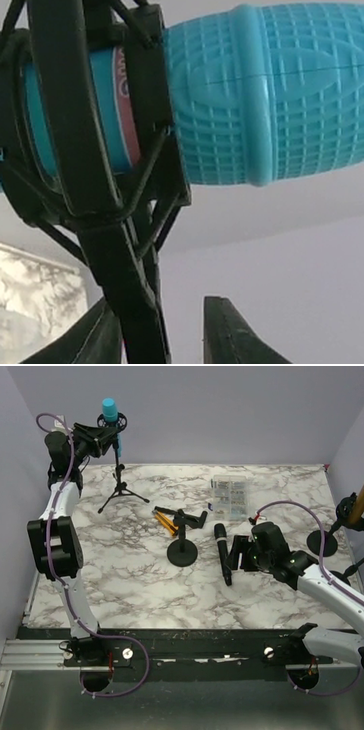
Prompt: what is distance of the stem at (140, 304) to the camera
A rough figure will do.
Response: 5 in

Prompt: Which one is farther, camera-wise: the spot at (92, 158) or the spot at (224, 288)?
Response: The spot at (224, 288)

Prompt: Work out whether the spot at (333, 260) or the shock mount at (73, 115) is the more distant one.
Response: The spot at (333, 260)

